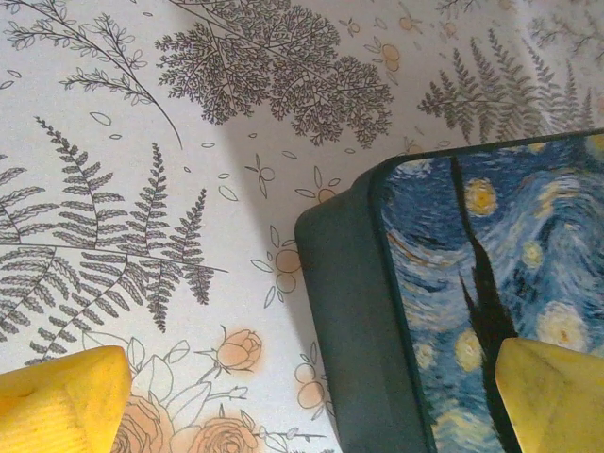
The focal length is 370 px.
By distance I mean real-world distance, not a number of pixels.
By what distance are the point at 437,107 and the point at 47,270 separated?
0.690 feet

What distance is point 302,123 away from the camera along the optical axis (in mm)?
183

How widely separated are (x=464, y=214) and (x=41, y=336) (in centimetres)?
15.5

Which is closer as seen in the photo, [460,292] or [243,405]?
[460,292]

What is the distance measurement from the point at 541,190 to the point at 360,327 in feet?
0.259

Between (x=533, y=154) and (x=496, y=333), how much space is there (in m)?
0.064

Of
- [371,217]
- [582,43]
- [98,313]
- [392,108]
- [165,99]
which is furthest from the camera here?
[582,43]

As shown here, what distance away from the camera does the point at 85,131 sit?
149 millimetres

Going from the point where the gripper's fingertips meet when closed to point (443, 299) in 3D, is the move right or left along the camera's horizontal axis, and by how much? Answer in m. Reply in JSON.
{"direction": "right", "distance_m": 0.038}

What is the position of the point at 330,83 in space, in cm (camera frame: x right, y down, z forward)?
(1.3, -7.5, 19.2)

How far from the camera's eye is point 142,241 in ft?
0.495

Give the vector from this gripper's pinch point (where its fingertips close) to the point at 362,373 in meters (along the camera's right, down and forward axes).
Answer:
(0.019, 0.017, 0.036)

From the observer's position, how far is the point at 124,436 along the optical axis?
0.456 ft

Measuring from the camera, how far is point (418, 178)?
109 mm

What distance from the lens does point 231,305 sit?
160 mm

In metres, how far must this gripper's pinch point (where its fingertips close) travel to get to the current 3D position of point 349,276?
0.038

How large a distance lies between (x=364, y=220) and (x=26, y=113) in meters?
0.138

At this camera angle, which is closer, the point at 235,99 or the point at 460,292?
the point at 460,292

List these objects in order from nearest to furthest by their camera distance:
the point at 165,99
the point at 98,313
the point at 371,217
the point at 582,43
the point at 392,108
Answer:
the point at 371,217 < the point at 98,313 < the point at 165,99 < the point at 392,108 < the point at 582,43

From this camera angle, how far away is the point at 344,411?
154 millimetres

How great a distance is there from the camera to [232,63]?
17.5 cm

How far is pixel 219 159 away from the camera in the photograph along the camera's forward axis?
0.166m

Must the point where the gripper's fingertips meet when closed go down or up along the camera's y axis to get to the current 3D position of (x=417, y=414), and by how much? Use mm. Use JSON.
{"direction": "down", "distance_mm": 17}

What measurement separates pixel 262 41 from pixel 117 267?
0.127m

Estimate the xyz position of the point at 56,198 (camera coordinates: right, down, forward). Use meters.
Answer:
(-0.097, -0.011, 0.142)

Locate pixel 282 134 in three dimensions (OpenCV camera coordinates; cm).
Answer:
(-1.1, -4.5, 17.9)

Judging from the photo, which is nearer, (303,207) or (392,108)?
(303,207)
